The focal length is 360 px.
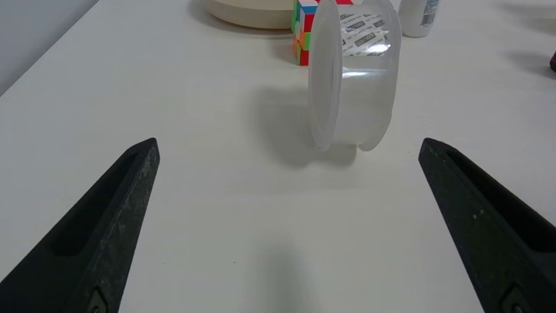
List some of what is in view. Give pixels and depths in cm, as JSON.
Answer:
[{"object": "desk", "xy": [215, 188], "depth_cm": 24.9}, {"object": "spool", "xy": [353, 73], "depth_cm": 21.5}]

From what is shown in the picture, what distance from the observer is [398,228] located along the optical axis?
22.9 centimetres

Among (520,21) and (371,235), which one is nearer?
(371,235)

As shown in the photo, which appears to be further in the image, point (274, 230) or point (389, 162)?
point (389, 162)

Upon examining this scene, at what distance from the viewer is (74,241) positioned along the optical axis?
7.9 cm

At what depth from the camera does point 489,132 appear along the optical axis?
11.93 inches

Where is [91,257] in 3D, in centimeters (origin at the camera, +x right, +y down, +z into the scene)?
(-3.9, 2.1, 7.1)

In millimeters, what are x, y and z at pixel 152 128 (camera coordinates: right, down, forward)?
(-107, -24, 297)

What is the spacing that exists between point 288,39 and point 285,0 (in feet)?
0.414

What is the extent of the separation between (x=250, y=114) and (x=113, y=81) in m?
0.150

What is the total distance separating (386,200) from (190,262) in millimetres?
135

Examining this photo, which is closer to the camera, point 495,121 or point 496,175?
point 496,175

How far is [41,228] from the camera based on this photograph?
0.220 m

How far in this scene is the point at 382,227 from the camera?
22.9 cm

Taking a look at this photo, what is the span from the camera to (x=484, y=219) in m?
0.091

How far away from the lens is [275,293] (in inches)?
7.67

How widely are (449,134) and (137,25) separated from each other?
0.390 metres

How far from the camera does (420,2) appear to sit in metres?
0.417
